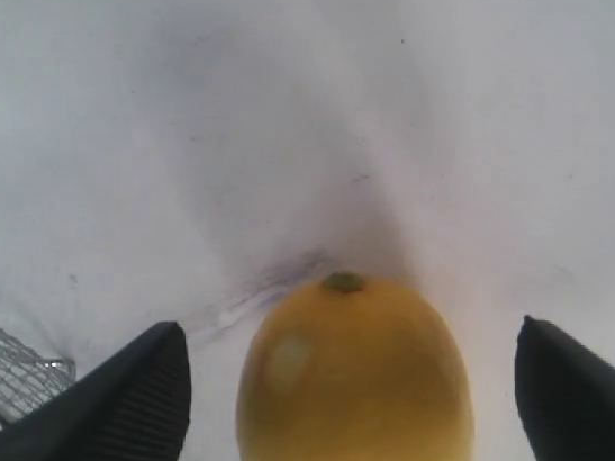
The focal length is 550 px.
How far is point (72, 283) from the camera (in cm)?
19.3
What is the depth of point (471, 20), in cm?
13.6
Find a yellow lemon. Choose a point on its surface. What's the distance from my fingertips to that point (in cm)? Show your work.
Where the fingertips would meet: at (353, 360), depth ≈ 12.0 cm
Yellow lemon: at (354, 395), depth ≈ 10.7 cm
Forward = object depth − fingertip depth = 10.7 − 12.0 = -1.3 cm
Right of the fingertips ≈ 0.0 cm
Down from the fingertips ≈ 0.3 cm
Total distance = √(forward² + right² + down²) = √((-1.3)² + 0.0² + 0.3²) = 1.3 cm
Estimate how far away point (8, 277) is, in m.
0.202
